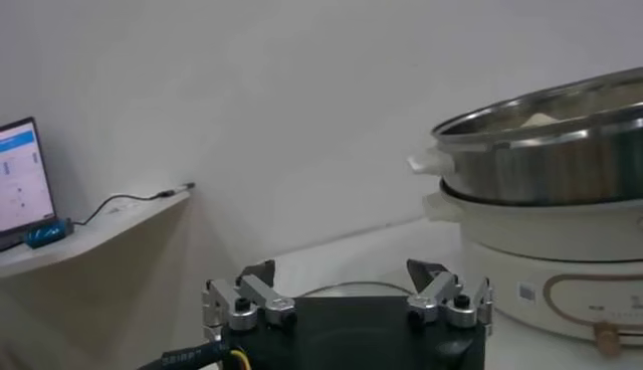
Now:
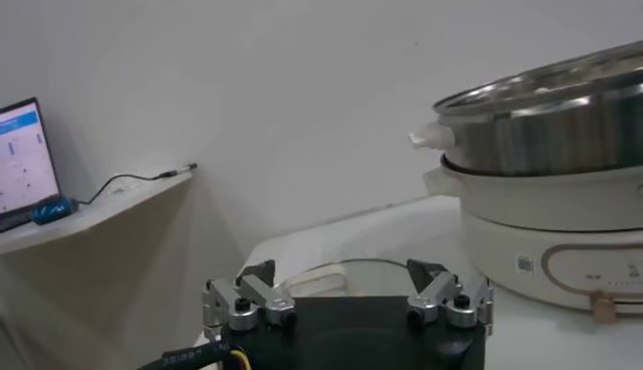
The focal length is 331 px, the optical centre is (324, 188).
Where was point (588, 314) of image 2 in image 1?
[592, 344]
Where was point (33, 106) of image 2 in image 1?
[30, 125]
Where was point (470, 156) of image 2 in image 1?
[470, 183]
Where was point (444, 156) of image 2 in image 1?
[443, 180]
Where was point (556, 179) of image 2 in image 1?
[556, 210]
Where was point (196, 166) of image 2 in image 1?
[194, 185]
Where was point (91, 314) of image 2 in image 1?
[84, 335]
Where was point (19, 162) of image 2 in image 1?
[14, 181]
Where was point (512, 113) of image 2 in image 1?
[512, 143]
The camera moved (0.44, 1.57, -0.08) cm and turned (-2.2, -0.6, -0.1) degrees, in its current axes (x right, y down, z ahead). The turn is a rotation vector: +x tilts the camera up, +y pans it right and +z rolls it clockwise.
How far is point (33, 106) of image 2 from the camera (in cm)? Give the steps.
Same point in image 1: (30, 125)
Lens distortion: small
Without the rotation = (30, 125) rotated by (2.2, 0.6, 0.1) degrees = (34, 112)
Disparity in y = 112 - 106 = 6 px, too small to triangulate
Depth: about 76.1 cm
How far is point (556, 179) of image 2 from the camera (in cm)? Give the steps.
Same point in image 1: (556, 210)
Lens distortion: small
Without the rotation = (556, 210) rotated by (2.2, 0.6, 0.1) degrees = (561, 198)
Disparity in y = 198 - 179 = 19 px
Pixels from centre = 198 - 188 = 10 px
Depth = (focal length * move down - pixels from centre * move ahead) / disparity = (331 * 1.57 - 10 * (-0.08)) / 19 = (519.67 - (-0.8)) / 19 = 520.47 / 19 = 27.4 cm
